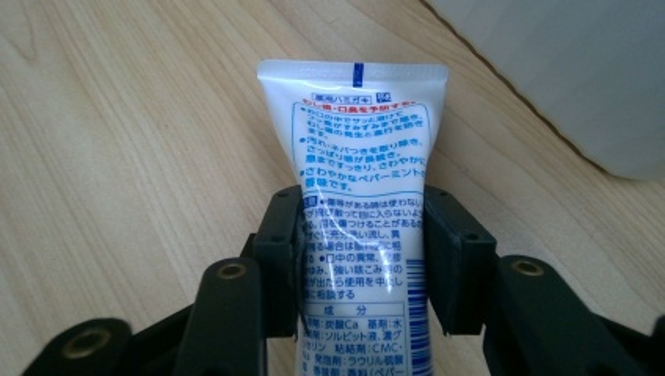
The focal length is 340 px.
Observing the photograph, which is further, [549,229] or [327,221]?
[549,229]

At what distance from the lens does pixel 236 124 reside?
12.9 centimetres

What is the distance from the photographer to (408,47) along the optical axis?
0.138 metres

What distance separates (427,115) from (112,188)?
112 millimetres

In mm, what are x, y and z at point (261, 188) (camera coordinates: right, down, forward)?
(-26, 0, 124)

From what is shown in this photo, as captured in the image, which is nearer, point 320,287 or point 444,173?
point 320,287

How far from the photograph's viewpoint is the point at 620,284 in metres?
0.117

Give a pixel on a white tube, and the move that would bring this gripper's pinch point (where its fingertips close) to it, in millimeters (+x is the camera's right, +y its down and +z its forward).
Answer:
(356,179), offset (-3, -9, -30)

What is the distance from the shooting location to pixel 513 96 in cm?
13.3

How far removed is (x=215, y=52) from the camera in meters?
0.136

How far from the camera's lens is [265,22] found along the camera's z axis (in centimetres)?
14.0

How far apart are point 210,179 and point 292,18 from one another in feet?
0.245

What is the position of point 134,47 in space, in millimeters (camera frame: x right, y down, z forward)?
(-80, -56, 136)

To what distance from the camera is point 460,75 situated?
0.135 metres

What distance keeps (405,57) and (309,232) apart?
92 mm

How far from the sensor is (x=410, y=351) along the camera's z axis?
7.3cm

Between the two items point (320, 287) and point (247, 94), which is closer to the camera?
point (320, 287)

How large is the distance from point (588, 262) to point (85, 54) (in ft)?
0.675
